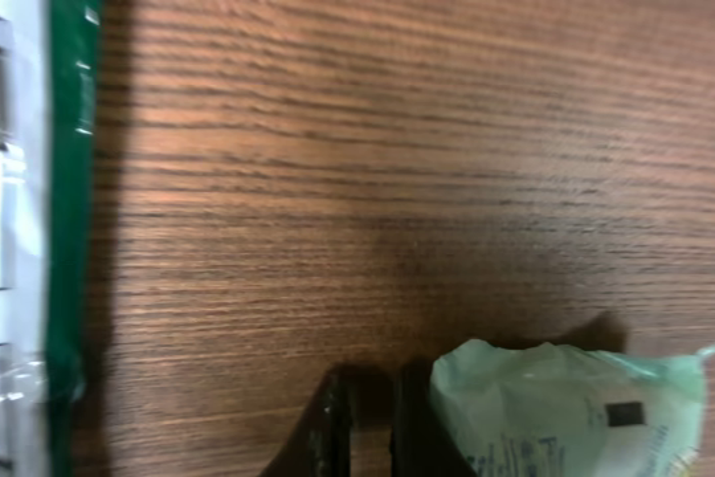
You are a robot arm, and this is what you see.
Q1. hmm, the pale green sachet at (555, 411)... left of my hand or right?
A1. right

